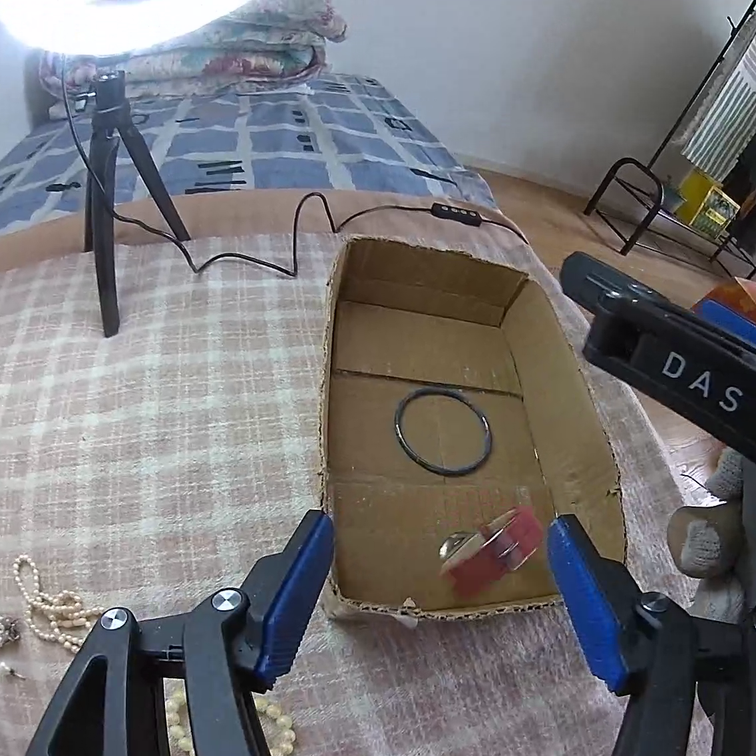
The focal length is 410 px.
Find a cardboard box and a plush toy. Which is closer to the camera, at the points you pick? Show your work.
Cardboard box: at (416, 314), depth ≈ 34.9 cm
Plush toy: at (727, 546), depth ≈ 11.6 cm
Depths: 11.6 < 34.9
Closer: plush toy
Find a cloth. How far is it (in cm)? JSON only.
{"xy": [154, 458], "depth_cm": 20.8}
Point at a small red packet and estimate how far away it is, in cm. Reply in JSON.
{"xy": [497, 554], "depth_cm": 18.7}
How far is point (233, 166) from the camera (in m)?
0.450
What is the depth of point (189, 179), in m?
0.406
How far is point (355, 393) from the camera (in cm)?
28.1
